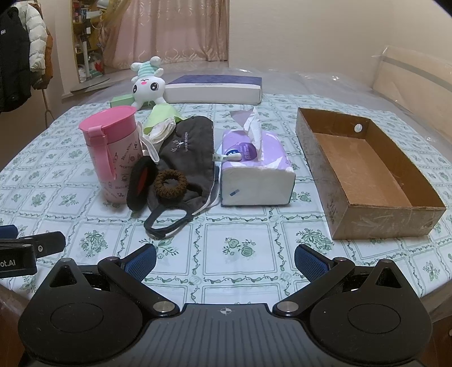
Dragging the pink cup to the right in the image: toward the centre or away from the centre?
toward the centre
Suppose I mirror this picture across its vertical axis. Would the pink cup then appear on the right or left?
right
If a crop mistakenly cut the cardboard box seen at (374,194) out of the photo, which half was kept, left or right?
left
